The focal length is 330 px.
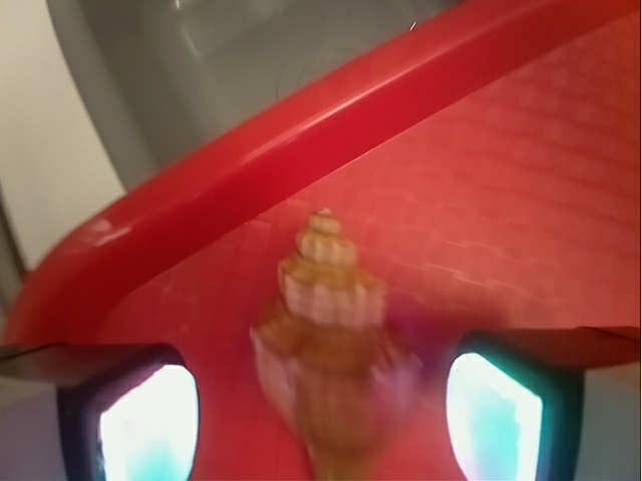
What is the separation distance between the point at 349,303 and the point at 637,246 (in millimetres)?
103

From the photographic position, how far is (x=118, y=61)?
12.7 cm

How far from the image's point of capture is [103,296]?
0.331ft

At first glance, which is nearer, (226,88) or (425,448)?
(425,448)

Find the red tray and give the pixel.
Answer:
(300, 140)

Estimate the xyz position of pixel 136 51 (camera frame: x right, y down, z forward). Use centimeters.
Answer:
(-6.9, -7.9, 12.9)

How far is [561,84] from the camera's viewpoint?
0.343 feet

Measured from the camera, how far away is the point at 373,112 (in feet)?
0.320

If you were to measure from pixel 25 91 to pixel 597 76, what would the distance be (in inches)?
8.62

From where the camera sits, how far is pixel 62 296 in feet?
0.306

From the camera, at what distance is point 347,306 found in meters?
0.070

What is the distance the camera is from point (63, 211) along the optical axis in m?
0.116

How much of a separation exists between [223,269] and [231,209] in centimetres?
1.9

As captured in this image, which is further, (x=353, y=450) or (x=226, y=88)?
(x=226, y=88)

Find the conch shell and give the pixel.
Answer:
[329, 350]

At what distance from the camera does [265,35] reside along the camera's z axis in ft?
0.425

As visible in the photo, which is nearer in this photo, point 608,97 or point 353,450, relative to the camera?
point 353,450

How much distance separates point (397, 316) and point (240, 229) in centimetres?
5.5

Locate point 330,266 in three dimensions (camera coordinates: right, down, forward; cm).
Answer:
(0.6, 0.5, 7.4)
